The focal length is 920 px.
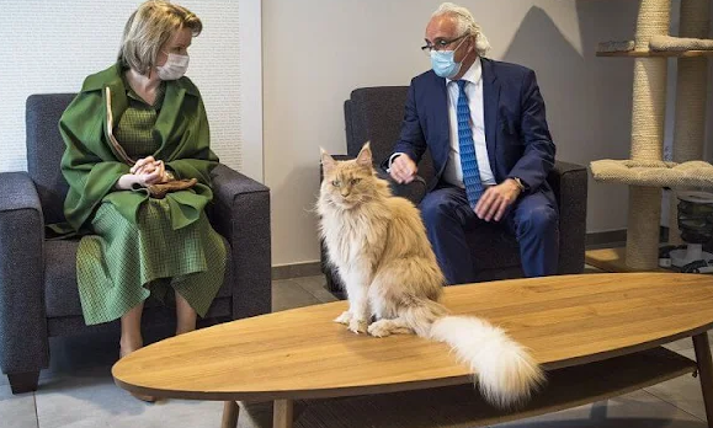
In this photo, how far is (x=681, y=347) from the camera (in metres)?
3.03

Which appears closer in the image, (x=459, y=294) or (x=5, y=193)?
(x=459, y=294)

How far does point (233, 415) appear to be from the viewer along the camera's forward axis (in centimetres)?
204

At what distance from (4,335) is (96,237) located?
38cm

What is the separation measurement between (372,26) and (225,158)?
81 cm

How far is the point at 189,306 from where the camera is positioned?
2.67 meters

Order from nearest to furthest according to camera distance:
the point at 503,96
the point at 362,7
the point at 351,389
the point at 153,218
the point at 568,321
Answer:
the point at 351,389 < the point at 568,321 < the point at 153,218 < the point at 503,96 < the point at 362,7

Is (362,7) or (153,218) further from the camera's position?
(362,7)

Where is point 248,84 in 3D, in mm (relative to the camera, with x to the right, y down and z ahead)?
(-419, -503, 3541)

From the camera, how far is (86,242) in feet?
8.69

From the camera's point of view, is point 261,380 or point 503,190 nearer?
point 261,380

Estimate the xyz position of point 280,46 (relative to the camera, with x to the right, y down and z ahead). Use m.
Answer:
(-0.30, -0.66, 3.58)

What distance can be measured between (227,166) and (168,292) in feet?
2.33

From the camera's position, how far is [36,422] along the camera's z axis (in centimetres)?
240

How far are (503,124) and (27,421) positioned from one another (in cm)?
173

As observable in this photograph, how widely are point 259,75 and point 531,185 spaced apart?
3.93 ft

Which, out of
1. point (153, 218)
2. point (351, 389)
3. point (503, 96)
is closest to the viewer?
point (351, 389)

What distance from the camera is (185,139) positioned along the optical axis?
2.90 m

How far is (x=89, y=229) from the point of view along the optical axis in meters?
2.82

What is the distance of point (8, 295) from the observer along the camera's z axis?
2.50 meters

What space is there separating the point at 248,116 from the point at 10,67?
2.88ft

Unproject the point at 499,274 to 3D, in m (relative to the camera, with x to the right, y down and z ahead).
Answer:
(0.49, 0.21, 3.17)

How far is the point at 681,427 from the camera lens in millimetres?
2413
